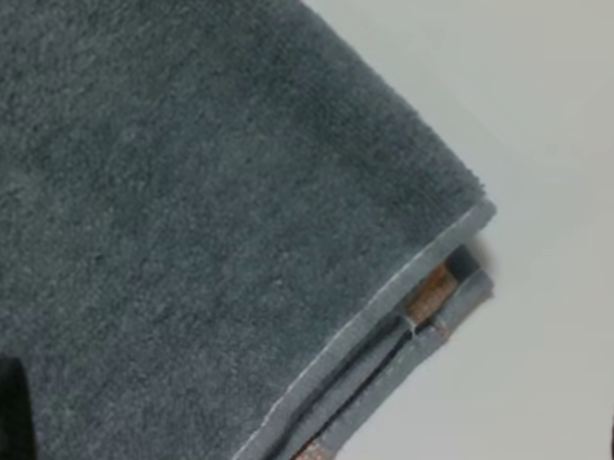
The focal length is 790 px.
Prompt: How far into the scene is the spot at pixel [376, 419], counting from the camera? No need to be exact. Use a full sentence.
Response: The depth of the spot at pixel [376, 419] is 0.22 metres.

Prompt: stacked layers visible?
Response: yes

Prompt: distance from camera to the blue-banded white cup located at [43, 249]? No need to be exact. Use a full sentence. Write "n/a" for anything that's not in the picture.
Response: n/a

